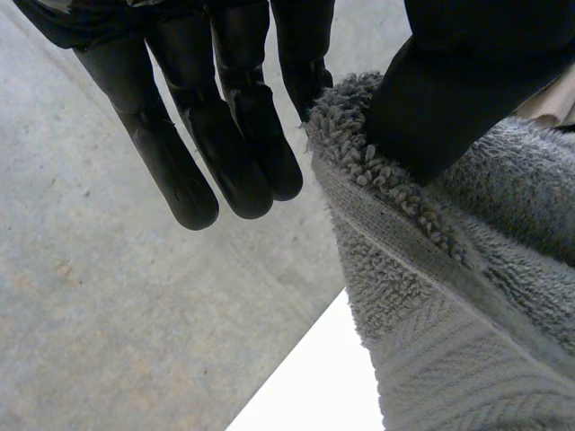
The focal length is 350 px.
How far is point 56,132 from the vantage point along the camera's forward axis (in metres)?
0.643

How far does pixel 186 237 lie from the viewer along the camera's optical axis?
685 millimetres

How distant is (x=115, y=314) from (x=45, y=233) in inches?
7.35

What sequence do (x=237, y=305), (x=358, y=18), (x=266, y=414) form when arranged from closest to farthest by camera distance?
(x=266, y=414) → (x=237, y=305) → (x=358, y=18)

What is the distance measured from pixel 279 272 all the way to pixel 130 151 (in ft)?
1.244

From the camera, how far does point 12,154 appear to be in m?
0.615

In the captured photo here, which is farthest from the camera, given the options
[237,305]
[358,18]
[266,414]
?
[358,18]

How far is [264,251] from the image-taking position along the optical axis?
0.729 metres

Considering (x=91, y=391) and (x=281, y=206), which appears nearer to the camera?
(x=91, y=391)

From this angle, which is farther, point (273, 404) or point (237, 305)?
point (237, 305)

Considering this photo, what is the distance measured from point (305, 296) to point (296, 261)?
75mm

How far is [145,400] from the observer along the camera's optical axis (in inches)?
24.30

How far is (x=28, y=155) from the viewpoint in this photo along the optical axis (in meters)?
0.622

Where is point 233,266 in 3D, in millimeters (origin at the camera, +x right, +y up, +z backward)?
(-110, -95, -704)

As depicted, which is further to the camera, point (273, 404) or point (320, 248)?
point (320, 248)

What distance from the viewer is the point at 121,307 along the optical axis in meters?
0.630

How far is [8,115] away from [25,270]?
11.00 inches

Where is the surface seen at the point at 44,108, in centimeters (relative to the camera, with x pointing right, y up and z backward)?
(-44.9, 20.4, -64.3)

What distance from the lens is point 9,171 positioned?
2.000 ft

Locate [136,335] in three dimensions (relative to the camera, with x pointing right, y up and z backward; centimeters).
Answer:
(-27.4, -21.0, -63.0)

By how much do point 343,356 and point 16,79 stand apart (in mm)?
747

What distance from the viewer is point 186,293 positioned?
668 millimetres

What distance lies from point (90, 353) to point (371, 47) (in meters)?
0.924
